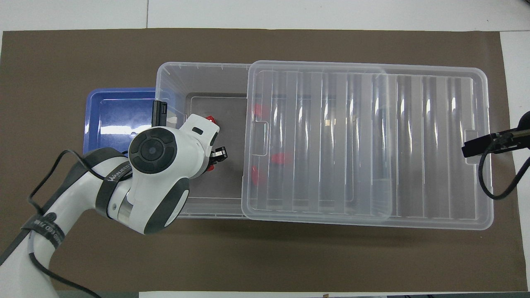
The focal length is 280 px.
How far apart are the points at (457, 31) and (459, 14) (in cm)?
6.4
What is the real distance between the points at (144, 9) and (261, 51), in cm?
40.2
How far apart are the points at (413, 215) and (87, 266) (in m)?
0.887
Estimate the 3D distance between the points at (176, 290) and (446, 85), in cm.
89.8
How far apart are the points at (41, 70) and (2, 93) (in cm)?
14.0
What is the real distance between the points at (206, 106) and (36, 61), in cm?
55.8
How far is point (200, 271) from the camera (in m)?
0.816
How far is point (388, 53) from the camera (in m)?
0.888
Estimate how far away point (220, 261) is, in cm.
81.8
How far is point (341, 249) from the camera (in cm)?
82.0
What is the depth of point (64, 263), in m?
0.814
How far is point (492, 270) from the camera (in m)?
0.814
